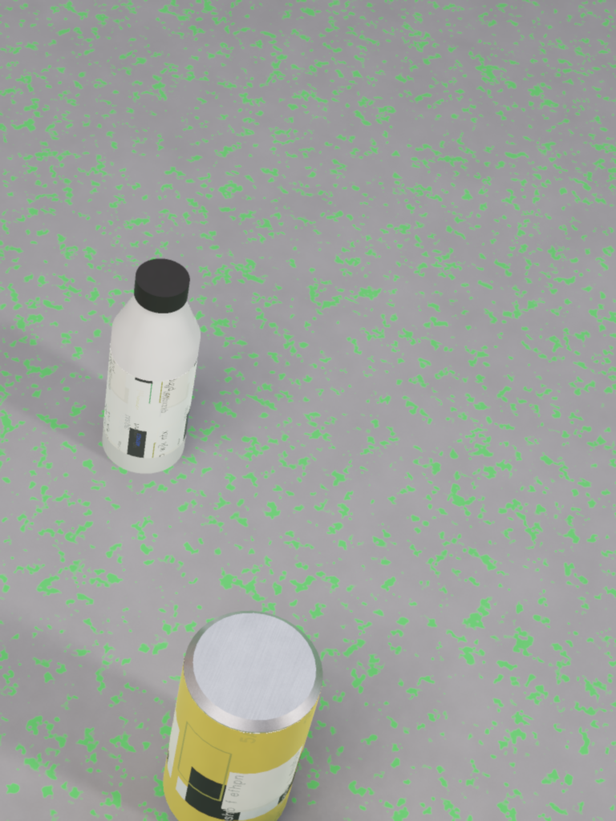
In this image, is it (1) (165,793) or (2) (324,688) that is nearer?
(1) (165,793)

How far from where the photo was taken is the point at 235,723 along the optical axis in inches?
28.38

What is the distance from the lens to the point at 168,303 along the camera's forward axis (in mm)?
863

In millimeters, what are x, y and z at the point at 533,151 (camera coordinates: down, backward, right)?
(-200, -1221, 174)

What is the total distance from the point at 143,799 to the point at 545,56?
2.454 ft

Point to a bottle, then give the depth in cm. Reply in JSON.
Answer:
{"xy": [151, 370], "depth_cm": 88.8}

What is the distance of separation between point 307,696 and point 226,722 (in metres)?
0.040

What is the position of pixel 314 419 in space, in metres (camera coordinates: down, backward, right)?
(0.006, -1.008, 0.004)

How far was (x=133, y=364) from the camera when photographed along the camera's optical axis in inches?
34.96

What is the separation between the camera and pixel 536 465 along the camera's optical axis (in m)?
1.011

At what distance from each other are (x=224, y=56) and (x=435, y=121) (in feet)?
0.566

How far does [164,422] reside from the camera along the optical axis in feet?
3.037

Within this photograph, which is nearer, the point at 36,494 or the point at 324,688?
the point at 324,688

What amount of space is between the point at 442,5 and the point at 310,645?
74.2cm

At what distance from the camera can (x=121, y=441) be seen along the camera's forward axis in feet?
3.087

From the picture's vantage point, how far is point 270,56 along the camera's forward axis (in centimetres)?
124.8

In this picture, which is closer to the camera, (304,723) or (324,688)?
(304,723)

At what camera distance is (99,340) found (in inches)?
40.30
